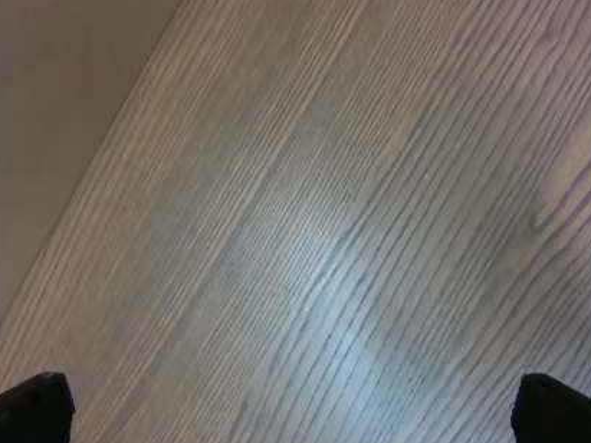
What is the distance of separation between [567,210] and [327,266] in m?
0.186

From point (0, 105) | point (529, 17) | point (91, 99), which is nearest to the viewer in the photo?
point (0, 105)

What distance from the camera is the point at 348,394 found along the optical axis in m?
0.372

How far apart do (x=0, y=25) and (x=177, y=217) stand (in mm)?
196

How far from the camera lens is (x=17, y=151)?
14.93 inches

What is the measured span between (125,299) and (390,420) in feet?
0.836

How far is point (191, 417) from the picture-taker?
1.314 feet

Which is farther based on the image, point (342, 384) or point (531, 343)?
point (342, 384)

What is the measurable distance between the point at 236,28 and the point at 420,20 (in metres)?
0.164

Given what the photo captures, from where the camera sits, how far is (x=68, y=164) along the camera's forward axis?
0.432 m

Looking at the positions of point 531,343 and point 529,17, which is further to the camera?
point 529,17

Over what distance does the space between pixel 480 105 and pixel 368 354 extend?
217 millimetres

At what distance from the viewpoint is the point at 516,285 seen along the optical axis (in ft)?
1.157

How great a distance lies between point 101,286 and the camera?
43.6 centimetres

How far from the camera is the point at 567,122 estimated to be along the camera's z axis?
1.174ft

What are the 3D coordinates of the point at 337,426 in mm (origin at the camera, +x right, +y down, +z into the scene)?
(33, 164, 371)

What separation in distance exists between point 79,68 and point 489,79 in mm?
337

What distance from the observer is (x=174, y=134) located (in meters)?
0.436

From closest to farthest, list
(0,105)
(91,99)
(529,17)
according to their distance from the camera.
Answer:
(0,105), (529,17), (91,99)

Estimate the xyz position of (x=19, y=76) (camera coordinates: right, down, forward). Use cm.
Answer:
(-20.8, -10.9, 34.6)

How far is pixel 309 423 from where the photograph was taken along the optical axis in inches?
14.83

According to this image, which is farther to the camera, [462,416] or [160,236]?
[160,236]

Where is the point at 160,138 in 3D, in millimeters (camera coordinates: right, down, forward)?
(-128, -78, 439)
